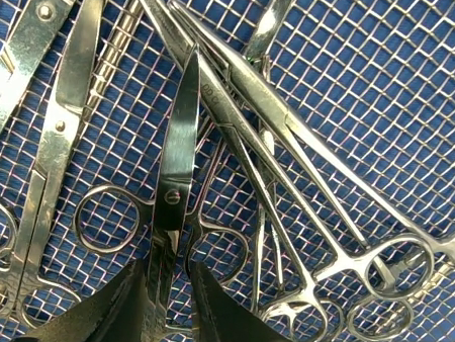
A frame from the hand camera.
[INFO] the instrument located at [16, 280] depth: 0.153 m.
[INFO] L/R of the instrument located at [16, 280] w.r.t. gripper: Left.
